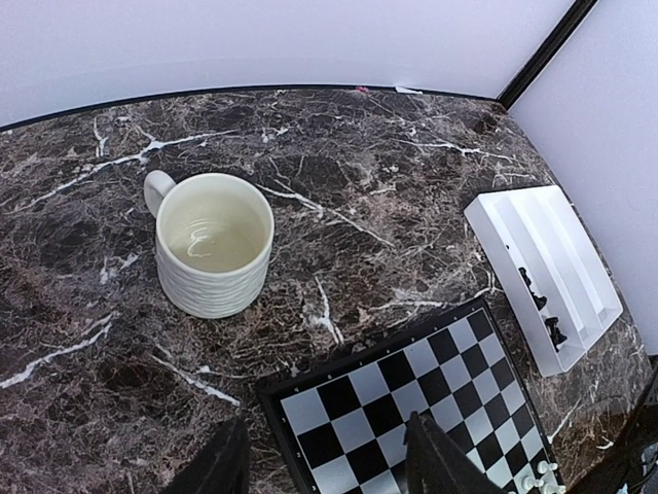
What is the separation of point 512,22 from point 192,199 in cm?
68.6

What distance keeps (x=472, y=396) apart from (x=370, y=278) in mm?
168

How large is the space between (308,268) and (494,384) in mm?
240

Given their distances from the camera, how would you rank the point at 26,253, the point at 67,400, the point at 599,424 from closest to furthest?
the point at 67,400, the point at 26,253, the point at 599,424

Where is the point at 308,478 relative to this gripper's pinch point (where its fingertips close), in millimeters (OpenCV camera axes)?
(-12, 131, 151)

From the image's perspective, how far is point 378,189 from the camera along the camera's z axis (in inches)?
17.29

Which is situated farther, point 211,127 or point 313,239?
point 211,127

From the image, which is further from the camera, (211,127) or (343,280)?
(211,127)

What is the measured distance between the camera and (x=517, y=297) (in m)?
0.406

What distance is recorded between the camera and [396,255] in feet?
1.306

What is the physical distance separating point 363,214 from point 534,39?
2.072 ft

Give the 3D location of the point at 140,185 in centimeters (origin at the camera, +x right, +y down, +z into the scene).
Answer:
(-19.2, -6.7, 34.0)

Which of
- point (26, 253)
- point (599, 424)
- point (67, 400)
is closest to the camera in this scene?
point (67, 400)

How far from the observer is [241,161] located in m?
0.395

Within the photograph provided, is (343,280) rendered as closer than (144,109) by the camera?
Yes

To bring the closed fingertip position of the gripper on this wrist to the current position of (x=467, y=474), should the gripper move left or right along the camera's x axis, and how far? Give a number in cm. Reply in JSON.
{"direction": "right", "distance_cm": 2.8}

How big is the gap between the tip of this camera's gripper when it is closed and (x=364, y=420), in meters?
0.214

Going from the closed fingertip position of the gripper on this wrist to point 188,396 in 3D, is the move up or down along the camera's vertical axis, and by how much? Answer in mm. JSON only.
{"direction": "down", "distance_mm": 69}

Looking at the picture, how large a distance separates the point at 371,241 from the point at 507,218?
24.7 centimetres

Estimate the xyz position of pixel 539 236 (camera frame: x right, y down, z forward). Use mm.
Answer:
(358, -20, 501)

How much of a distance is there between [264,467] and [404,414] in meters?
0.133

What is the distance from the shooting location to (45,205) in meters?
0.293

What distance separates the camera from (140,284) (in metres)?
0.293

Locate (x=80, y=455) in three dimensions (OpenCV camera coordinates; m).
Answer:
(-0.195, 0.168, 0.206)

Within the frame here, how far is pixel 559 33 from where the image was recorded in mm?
568

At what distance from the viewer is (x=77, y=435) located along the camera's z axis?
21.3 centimetres

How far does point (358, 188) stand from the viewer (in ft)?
1.405
